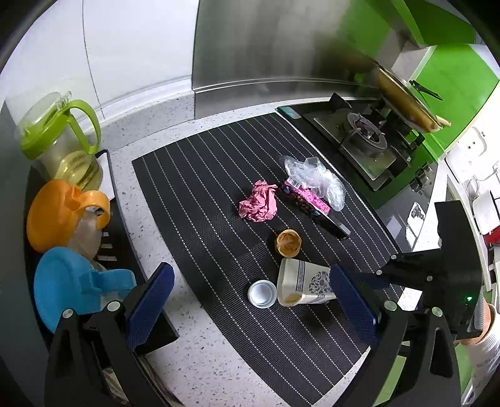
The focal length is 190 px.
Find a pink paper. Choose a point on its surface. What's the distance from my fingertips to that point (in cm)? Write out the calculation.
Where the fingertips would meet: pixel (251, 262), depth ≈ 13.1 cm
Pink paper: pixel (259, 208), depth ≈ 21.8 cm
Ahead = object depth - fingertip depth = 21.8 - 13.1 = 8.7 cm
Right of the fingertips ≈ 0.9 cm
Down from the fingertips ≈ -3.9 cm
Total distance = √(ahead² + right² + down²) = √(8.7² + 0.9² + (-3.9)²) = 9.6 cm
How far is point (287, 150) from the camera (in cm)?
32.3
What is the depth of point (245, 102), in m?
0.35
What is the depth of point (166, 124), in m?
0.29
